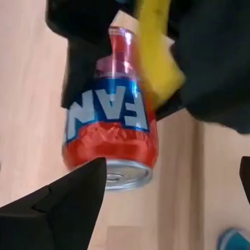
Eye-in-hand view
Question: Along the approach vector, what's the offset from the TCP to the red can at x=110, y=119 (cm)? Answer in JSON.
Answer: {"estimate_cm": 3.2}

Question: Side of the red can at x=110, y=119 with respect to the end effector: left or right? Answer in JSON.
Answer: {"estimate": "left"}

